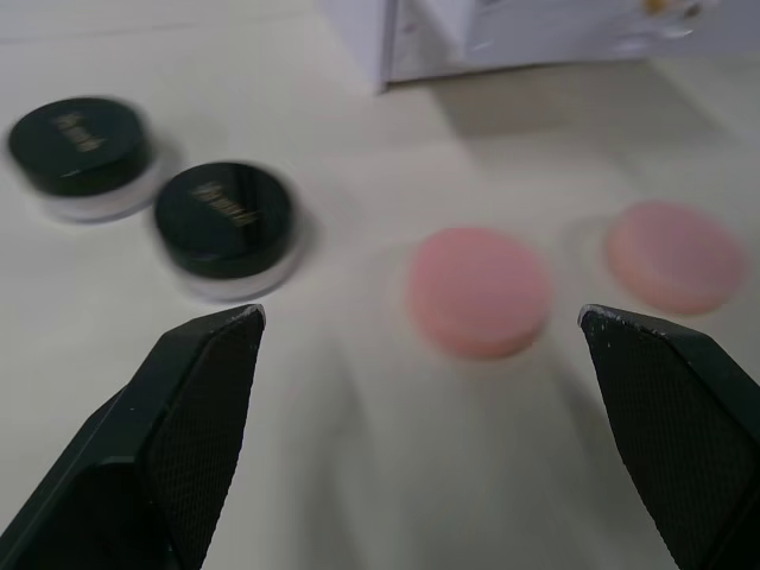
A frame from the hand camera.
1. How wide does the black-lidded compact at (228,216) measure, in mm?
48 millimetres
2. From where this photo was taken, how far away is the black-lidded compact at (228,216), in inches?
6.4 inches
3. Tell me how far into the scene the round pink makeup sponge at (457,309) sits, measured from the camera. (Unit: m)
0.165 metres
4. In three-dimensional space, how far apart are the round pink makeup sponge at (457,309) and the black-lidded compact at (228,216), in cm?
8.6 centimetres
